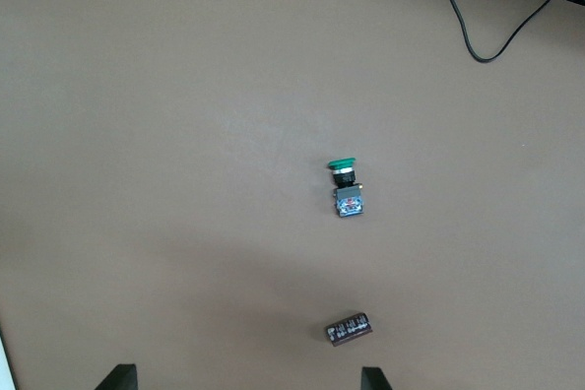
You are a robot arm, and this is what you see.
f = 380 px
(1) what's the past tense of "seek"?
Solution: The past tense of "seek" is "sought".
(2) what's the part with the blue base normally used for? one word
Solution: Switching
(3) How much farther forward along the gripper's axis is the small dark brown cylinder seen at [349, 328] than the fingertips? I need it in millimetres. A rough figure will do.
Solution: 376mm
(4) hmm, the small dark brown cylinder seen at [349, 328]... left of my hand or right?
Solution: right
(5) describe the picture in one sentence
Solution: A green-capped push button and a dark cylindrical component lie on a plain beige-grey surface, with a black cable at the top right and two dark gripper tips at the bottom edge.
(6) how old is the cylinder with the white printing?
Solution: Can't tell its age from the photo.
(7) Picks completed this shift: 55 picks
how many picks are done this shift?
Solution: 55 picks
